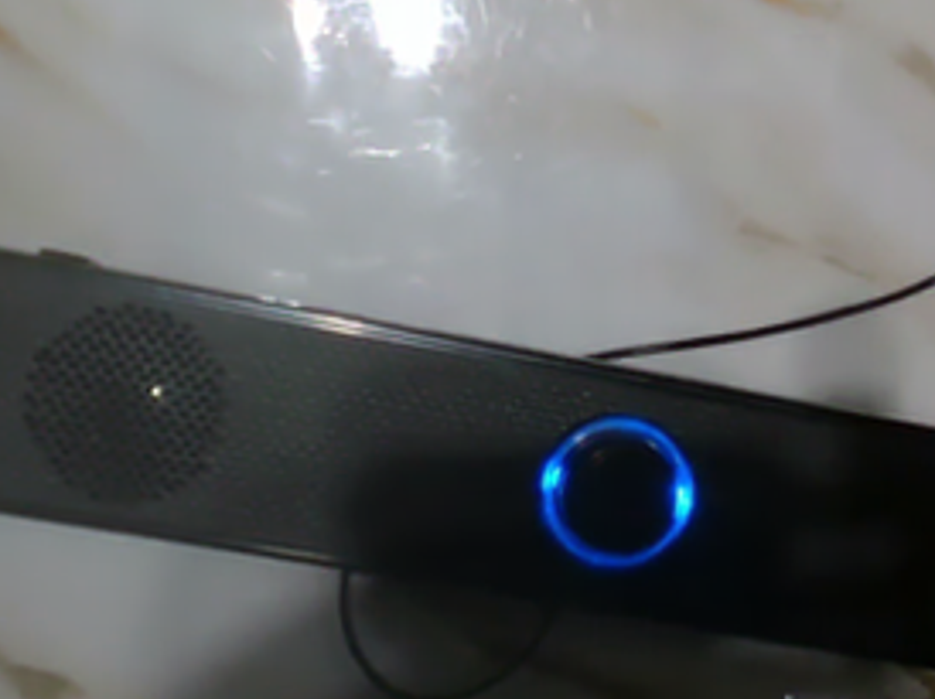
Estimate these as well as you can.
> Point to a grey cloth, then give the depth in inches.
Can't see any grey cloth.
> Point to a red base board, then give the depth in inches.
Can't see any red base board.
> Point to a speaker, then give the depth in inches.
<158, 417>, 14 inches
